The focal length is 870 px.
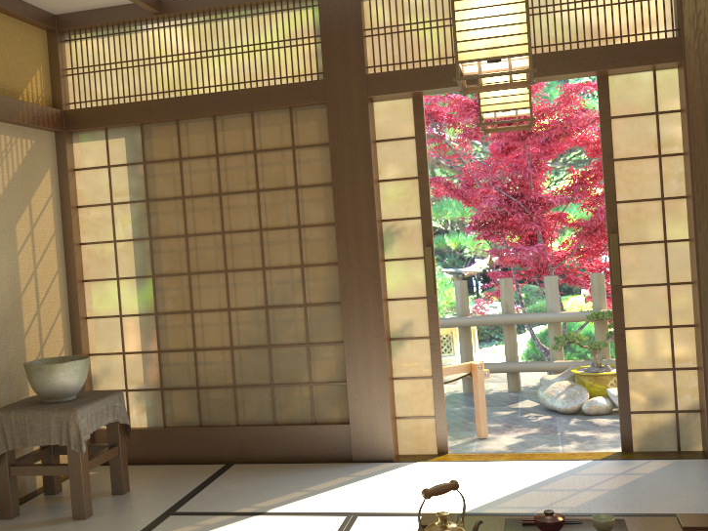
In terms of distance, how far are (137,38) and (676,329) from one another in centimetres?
382

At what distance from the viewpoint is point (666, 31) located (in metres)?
4.97

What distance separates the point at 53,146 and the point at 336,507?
3011mm

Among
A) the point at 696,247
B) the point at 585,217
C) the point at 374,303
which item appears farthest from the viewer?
the point at 585,217

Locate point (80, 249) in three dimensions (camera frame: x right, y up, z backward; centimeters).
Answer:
(-184, 11, -576)

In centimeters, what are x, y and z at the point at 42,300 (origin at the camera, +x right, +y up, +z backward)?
(-197, -22, -540)

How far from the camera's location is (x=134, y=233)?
18.6 ft

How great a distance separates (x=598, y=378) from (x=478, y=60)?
497 centimetres

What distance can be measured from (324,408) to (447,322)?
265 centimetres

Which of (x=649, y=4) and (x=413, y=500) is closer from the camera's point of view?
(x=413, y=500)

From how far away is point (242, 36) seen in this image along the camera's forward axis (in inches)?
216

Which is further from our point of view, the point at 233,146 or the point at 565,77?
the point at 233,146

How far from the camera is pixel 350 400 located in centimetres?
535

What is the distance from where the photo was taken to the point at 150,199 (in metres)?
5.64

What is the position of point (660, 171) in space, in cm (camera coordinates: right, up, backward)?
(178, 55, -511)

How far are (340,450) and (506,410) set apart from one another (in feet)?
7.00

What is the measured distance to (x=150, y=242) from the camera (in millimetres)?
5658

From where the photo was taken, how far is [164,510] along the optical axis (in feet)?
15.1

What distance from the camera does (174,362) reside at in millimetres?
5666

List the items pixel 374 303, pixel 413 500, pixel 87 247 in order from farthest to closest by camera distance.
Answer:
pixel 87 247, pixel 374 303, pixel 413 500

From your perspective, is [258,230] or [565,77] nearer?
[565,77]

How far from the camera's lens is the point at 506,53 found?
2.52 metres

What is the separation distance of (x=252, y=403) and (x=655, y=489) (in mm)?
2467
